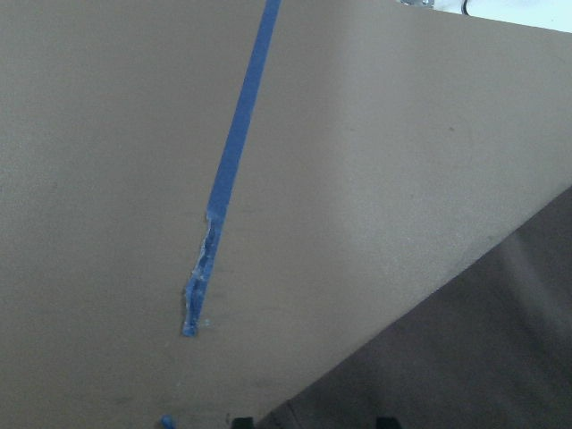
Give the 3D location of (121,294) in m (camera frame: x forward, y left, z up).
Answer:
(0.180, 0.071, -0.034)

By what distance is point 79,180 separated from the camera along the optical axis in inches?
8.18

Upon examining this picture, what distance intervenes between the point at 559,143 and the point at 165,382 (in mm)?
250

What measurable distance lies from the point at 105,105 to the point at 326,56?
13.9 cm

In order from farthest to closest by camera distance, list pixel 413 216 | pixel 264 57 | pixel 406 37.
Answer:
pixel 406 37, pixel 264 57, pixel 413 216

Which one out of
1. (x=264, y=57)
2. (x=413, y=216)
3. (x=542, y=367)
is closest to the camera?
(x=542, y=367)

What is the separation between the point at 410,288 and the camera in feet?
0.629

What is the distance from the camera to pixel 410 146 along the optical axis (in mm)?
236

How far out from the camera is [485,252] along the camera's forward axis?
20.5 cm

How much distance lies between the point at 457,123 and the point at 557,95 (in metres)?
0.080

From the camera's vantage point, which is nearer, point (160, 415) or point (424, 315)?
point (160, 415)

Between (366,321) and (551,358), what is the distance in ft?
0.268

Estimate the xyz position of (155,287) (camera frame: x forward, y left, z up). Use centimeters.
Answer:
(18.3, 5.8, -3.1)

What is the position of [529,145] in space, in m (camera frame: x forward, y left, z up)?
(0.244, -0.143, 0.042)

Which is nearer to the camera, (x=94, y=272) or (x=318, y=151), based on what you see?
(x=94, y=272)

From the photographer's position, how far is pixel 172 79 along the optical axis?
0.248 m

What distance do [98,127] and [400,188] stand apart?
166 mm

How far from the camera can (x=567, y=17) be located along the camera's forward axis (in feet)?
1.655

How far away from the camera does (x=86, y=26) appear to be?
26.7cm

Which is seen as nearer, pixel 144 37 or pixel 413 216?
pixel 413 216

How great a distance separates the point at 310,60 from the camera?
266mm

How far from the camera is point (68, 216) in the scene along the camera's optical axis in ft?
0.646

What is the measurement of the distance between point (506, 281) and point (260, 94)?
166 mm
